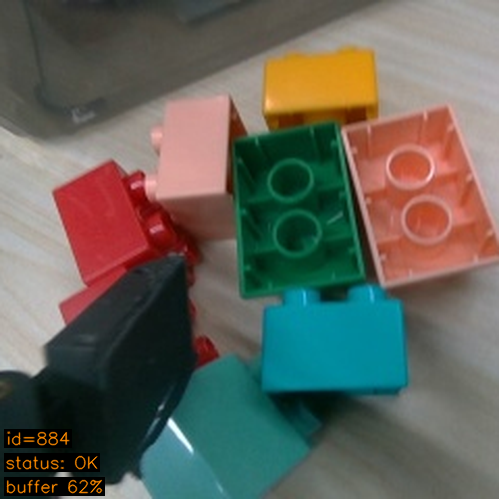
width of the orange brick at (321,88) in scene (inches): 0.8
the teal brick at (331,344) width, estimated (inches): 0.7
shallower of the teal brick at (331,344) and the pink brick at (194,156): teal brick
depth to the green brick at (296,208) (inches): 4.9
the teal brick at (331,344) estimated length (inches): 1.3
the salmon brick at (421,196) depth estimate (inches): 4.8
